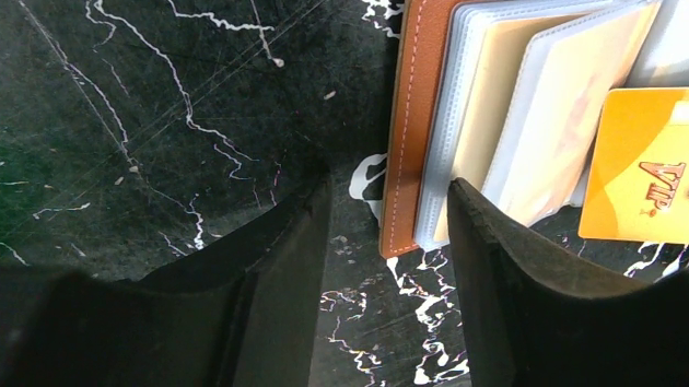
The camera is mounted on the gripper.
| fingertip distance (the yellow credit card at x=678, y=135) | 10.1 centimeters |
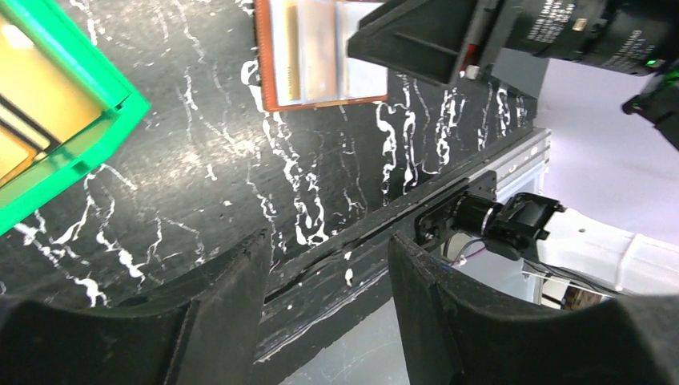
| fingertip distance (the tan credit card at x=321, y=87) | 23.3 centimeters |
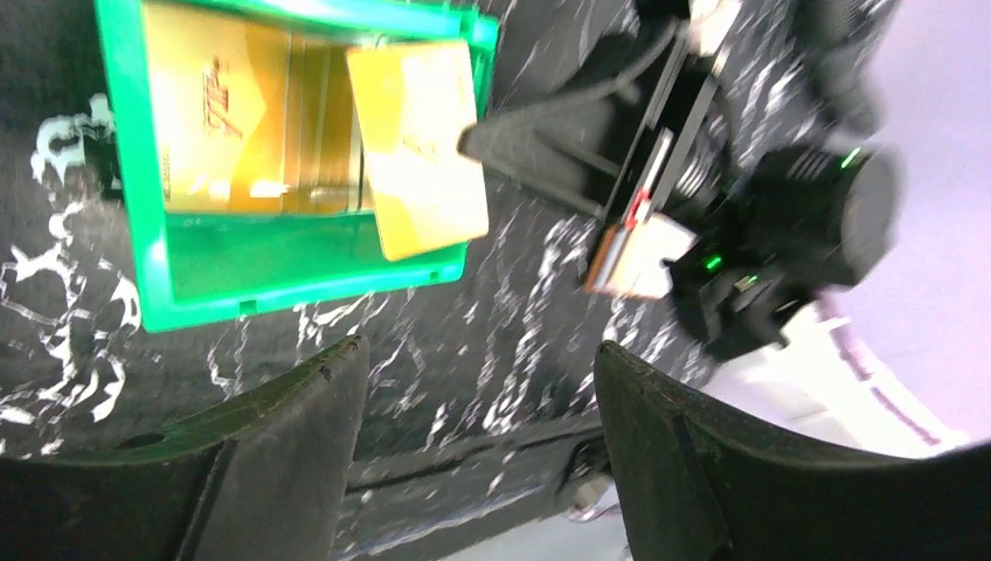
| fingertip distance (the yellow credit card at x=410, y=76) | 12.2 centimeters |
